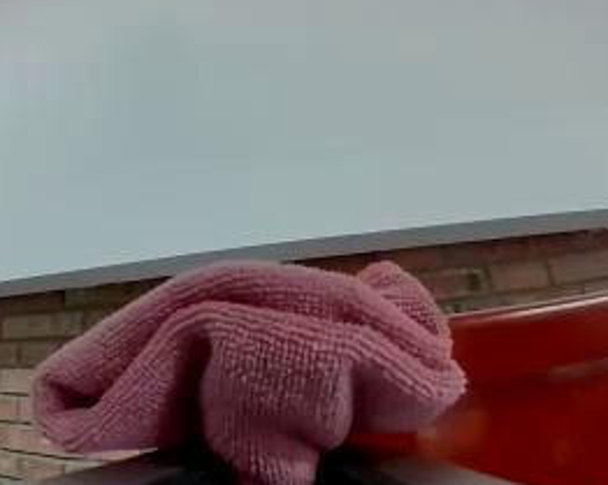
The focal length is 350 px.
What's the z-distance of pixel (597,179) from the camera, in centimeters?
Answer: 46.1
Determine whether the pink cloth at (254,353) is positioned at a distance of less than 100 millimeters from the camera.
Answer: yes
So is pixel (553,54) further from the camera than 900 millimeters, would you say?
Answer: no
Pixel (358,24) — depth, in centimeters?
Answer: 59.3
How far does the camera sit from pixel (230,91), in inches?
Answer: 21.7
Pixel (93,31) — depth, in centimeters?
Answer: 60.8
